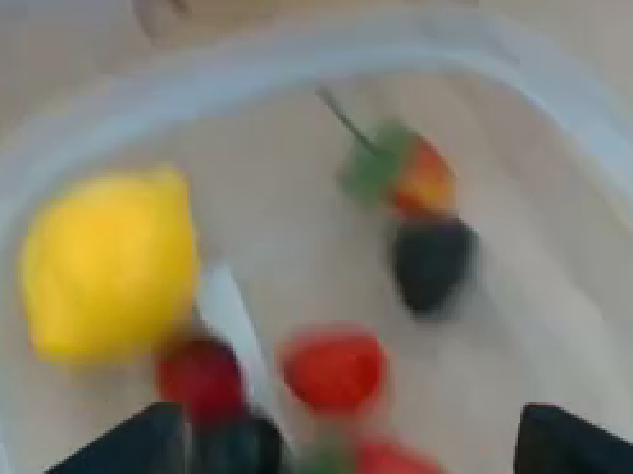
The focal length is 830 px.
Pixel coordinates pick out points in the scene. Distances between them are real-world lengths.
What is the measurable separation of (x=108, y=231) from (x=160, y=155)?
0.080 meters

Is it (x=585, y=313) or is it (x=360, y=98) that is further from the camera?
(x=360, y=98)

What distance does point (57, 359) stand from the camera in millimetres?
195

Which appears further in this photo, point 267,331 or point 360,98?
point 360,98

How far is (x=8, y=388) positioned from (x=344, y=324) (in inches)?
3.76

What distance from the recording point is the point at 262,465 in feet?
0.596

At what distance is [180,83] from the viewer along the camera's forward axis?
22.4 centimetres

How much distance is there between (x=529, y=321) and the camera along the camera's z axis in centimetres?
23.1

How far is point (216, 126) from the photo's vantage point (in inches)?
11.02

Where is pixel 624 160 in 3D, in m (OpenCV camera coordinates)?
(0.095, -0.023, 0.263)

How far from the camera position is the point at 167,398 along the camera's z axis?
196 millimetres

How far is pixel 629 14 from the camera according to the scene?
30.2 centimetres

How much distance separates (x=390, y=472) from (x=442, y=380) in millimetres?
50

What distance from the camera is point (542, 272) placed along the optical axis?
0.240 m

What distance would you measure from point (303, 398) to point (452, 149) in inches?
4.25

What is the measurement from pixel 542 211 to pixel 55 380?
5.93 inches

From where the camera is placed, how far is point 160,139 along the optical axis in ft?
0.911

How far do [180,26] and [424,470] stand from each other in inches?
7.73

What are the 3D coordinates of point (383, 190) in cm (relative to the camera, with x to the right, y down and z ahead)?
(1.8, -1.2, 23.7)

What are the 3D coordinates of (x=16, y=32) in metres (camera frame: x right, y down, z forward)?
(-0.113, -0.077, 0.313)
